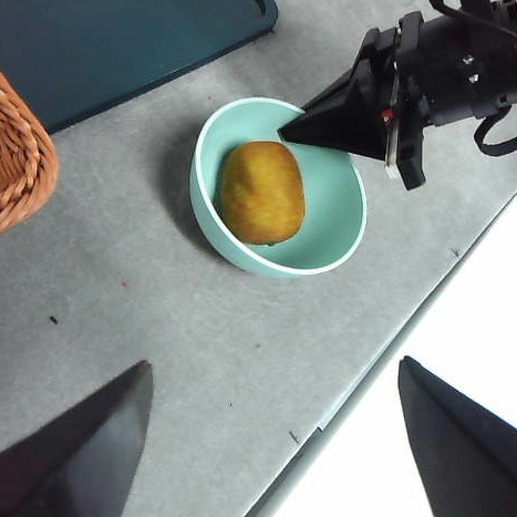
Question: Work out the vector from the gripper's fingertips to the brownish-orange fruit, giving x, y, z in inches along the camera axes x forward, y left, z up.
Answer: (7.5, 0.4, 2.6)

